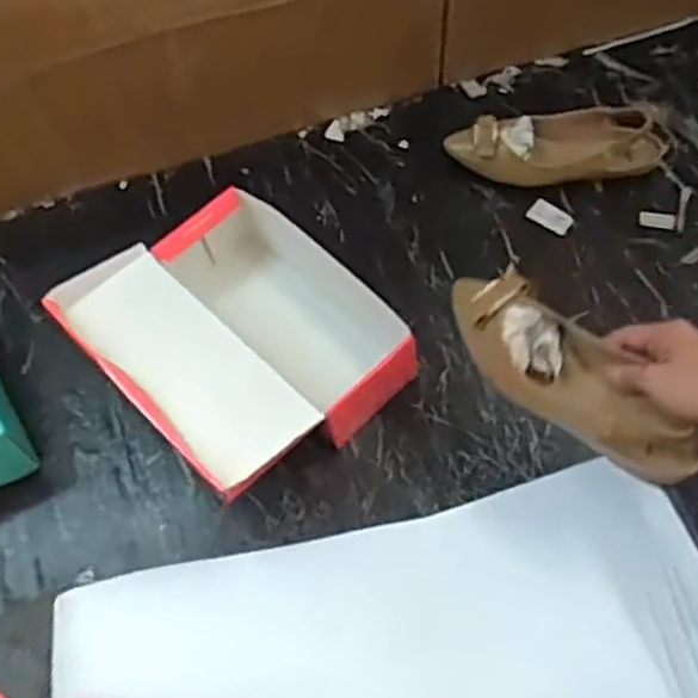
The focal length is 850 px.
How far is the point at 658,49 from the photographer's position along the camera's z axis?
1170 mm

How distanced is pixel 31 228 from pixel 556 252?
654 mm

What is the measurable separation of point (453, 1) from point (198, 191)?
41.2 cm

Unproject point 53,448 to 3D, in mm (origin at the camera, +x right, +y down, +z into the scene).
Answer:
(-319, 107, 923)

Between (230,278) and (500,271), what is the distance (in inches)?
12.72

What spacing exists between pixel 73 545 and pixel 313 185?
1.731 feet

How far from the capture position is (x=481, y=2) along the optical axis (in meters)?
1.106

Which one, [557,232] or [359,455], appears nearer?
[359,455]

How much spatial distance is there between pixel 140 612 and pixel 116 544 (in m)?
0.101

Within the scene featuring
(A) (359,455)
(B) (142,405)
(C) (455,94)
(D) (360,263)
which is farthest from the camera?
(C) (455,94)

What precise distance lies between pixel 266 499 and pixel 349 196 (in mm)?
399

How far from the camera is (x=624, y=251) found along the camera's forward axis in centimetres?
101.3

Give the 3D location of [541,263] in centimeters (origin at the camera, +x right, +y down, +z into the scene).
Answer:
(23.0, -10.3, 100.6)

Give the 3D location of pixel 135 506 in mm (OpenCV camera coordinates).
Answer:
(-222, 164, 888)

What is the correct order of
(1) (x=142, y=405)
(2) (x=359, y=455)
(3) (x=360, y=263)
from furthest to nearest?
(3) (x=360, y=263) > (2) (x=359, y=455) > (1) (x=142, y=405)

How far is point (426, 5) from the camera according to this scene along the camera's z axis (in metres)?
1.085

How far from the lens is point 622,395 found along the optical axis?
70.1 cm

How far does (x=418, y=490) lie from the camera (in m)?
0.882

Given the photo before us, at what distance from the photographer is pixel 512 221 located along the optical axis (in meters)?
1.029

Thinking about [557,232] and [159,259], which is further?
[557,232]

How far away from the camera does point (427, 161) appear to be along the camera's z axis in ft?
3.607

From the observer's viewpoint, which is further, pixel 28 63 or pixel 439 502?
pixel 28 63

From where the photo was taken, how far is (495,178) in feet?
3.477
